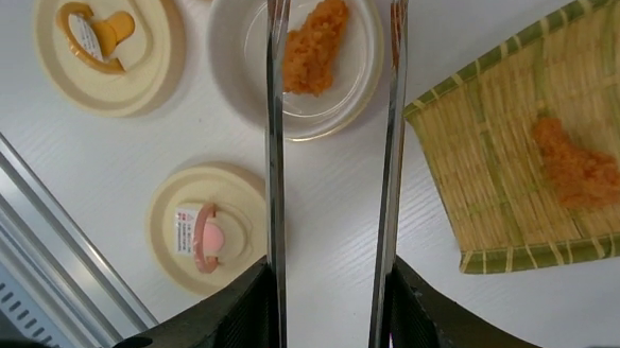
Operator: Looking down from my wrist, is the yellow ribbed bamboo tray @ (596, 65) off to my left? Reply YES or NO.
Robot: NO
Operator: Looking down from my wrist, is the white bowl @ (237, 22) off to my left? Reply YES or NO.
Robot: YES
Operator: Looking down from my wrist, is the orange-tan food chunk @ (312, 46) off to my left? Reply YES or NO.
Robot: YES
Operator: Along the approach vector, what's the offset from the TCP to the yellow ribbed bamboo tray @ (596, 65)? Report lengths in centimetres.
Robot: Around 16.5 cm
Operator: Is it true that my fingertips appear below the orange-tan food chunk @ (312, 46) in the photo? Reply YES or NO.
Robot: YES
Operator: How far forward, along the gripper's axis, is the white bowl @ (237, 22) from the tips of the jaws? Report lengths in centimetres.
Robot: Around 18.5 cm
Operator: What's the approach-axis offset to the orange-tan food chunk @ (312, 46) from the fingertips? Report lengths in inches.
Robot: Around 6.7 in
